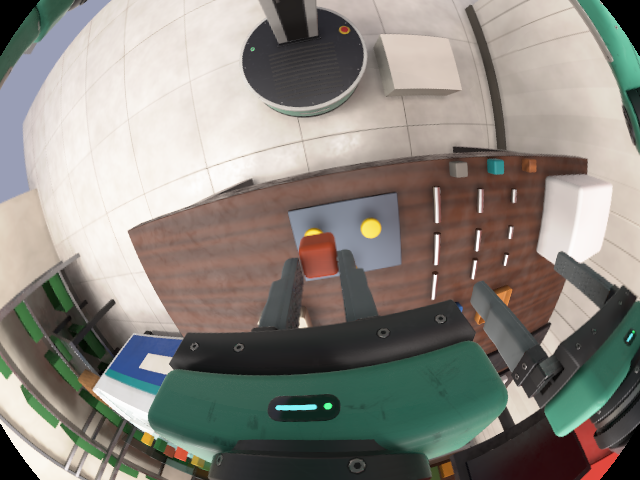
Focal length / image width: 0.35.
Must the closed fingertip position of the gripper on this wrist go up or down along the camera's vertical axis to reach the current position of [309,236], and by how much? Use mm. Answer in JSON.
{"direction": "up", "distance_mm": 22}

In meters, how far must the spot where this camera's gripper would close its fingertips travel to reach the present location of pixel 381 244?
0.28

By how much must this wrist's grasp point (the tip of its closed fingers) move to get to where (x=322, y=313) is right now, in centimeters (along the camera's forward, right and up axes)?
(33.1, 0.6, -15.1)

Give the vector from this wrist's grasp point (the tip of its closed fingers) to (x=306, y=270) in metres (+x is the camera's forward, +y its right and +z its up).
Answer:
(0.001, -0.010, -0.004)

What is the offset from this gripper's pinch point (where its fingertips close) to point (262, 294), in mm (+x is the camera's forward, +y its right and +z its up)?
(313, -129, -103)

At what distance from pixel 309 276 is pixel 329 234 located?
36mm

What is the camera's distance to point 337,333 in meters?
0.07

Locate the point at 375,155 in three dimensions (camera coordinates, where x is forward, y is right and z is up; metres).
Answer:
(1.151, 0.309, 0.471)

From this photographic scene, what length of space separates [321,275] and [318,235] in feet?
0.10

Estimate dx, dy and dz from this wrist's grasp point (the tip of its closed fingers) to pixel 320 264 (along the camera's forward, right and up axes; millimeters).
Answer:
(-2, 1, 1)

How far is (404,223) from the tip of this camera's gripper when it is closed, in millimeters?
296

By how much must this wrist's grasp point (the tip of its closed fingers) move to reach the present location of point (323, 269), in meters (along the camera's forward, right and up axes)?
(0.000, 0.003, -0.003)

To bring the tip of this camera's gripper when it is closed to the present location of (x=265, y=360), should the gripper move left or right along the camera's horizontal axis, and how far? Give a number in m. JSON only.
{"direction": "left", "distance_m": 0.018}

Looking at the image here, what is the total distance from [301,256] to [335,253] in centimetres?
2.5

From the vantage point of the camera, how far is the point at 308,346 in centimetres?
6.7

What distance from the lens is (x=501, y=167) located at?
0.32 m

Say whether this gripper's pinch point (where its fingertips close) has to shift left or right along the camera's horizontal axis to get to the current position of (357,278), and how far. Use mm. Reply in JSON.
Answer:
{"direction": "right", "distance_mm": 21}

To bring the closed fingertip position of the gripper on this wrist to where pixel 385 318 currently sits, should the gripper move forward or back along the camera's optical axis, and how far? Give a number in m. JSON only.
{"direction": "back", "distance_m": 0.092}

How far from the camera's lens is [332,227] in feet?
1.32

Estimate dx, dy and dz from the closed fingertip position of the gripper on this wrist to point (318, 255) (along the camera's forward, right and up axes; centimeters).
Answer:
(-0.4, -0.1, 0.8)
